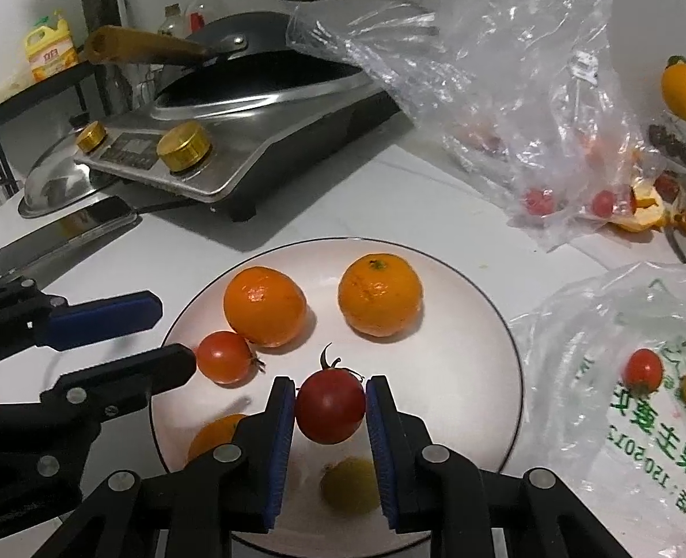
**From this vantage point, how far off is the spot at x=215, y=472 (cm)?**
That's 6.8 cm.

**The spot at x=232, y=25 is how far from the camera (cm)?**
Somewhere near 37.2 cm.

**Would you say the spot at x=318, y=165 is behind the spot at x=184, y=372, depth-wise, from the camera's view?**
yes

